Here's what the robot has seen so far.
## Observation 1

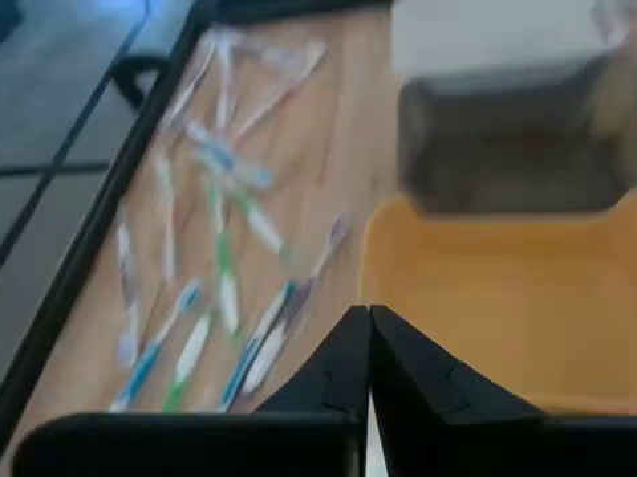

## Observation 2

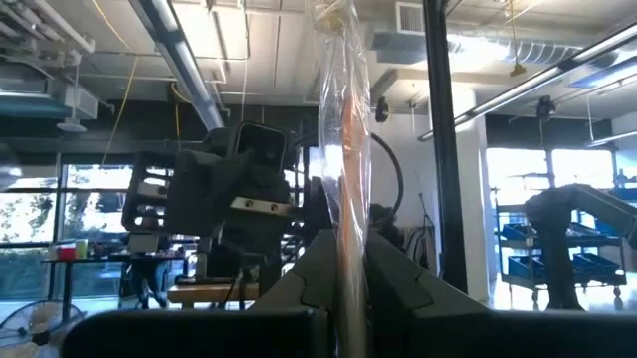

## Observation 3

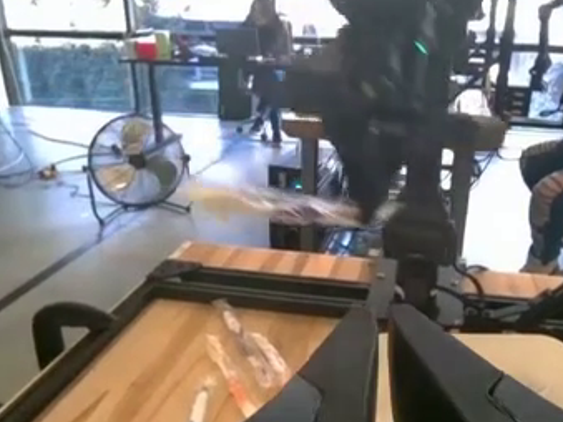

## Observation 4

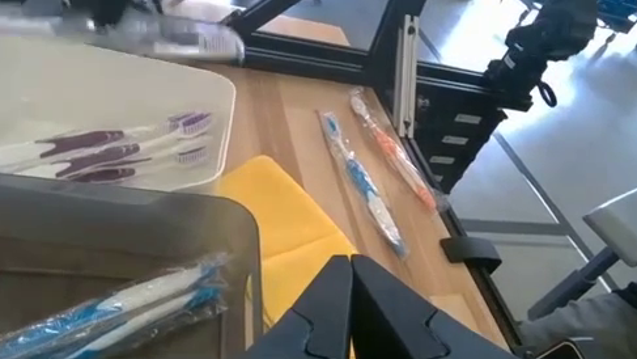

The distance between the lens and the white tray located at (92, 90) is 14 in.
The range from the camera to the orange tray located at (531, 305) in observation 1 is 13 in.
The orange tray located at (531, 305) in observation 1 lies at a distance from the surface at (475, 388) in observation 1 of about 12 in.
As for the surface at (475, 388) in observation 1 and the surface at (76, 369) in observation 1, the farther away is the surface at (76, 369) in observation 1.
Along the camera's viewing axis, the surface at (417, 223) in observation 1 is 13 in out.
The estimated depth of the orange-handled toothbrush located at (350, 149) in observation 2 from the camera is 4 in.
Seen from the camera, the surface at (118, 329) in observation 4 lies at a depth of 9 in.
